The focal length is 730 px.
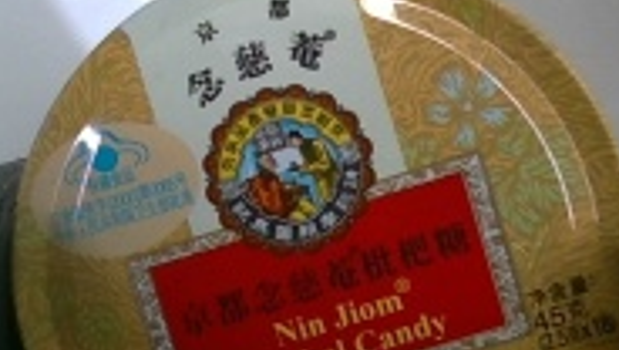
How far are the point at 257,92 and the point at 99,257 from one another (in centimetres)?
2.4

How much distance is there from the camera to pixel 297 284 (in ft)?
0.255

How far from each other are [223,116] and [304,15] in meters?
0.013

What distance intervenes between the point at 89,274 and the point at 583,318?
54mm

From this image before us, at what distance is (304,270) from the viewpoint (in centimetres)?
7.8

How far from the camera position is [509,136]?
79 millimetres

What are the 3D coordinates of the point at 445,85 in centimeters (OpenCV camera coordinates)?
(1.4, -0.9, 7.7)

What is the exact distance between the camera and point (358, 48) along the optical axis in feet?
0.249

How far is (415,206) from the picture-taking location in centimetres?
7.8

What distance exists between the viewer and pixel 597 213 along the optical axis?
0.267ft

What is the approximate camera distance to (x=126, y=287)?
0.076 meters

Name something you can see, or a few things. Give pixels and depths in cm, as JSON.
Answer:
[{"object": "round gold tin", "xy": [328, 257], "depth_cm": 7.8}]

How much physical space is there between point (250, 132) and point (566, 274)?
0.037m

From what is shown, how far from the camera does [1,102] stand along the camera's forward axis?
0.721 feet

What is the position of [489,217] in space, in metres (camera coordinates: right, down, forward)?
(0.019, 0.004, 0.079)
